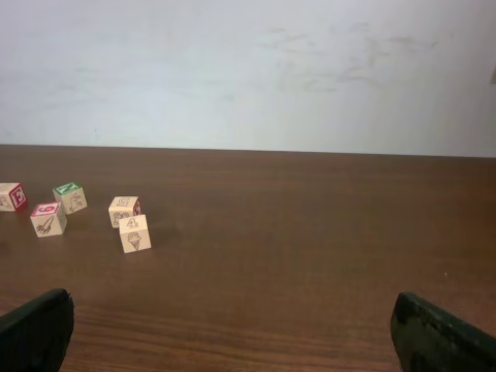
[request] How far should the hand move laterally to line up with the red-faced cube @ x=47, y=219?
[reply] Just about 22.5 cm to the left.
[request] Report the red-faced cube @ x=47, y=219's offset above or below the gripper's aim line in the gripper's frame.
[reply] It's 13.6 cm down in the gripper's frame.
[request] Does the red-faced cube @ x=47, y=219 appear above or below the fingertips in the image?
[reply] The red-faced cube @ x=47, y=219 appears above the fingertips in the image.
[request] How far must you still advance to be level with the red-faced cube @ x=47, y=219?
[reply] 27.8 cm more.
